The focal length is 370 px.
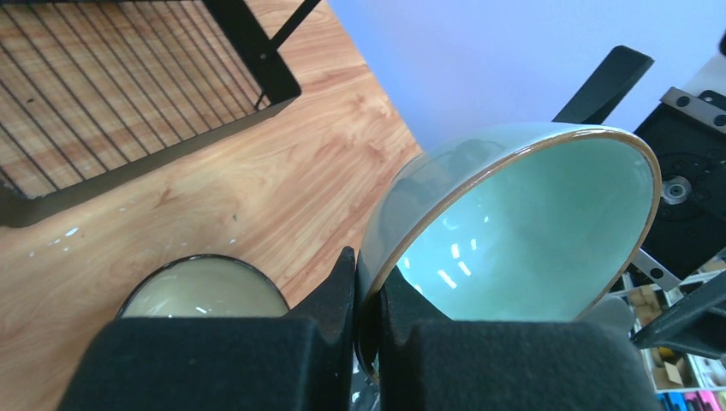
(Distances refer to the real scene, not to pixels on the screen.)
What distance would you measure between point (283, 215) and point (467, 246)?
29.0 centimetres

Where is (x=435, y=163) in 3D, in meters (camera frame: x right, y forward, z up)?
(0.020, 0.110, 0.014)

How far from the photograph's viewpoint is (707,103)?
0.19 m

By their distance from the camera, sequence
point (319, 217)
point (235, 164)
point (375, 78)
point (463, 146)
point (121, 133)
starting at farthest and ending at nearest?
point (375, 78)
point (319, 217)
point (235, 164)
point (121, 133)
point (463, 146)

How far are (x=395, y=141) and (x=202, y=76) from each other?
365 millimetres

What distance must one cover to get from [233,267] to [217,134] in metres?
0.13

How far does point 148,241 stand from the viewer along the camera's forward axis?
30.0cm

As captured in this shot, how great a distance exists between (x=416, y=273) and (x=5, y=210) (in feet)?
0.78

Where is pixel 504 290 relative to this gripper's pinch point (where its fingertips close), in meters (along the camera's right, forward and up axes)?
(0.062, 0.018, -0.018)

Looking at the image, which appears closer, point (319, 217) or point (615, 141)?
point (615, 141)

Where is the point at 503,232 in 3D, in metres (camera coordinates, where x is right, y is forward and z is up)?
(0.060, 0.165, -0.010)

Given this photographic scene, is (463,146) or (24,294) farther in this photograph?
(24,294)

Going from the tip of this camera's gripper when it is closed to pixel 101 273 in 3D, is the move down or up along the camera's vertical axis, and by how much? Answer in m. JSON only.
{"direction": "down", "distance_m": 0.029}

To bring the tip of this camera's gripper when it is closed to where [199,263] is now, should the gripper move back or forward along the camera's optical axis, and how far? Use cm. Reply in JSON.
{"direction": "forward", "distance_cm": 11.1}

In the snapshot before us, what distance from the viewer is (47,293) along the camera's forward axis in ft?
0.79

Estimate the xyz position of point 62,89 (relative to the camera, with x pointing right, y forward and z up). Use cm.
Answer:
(-24.8, 29.5, 9.7)

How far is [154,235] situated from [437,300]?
0.25m

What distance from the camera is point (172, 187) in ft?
1.09

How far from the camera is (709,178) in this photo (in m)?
0.19

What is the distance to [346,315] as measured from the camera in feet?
0.27

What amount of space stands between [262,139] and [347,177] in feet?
0.46

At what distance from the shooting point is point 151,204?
31.3 centimetres

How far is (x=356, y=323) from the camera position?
10.0 cm

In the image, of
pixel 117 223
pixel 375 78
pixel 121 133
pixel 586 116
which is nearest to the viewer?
pixel 586 116

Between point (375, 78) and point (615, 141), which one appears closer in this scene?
point (615, 141)

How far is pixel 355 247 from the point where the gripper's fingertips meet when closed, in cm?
34.1

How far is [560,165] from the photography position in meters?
0.14
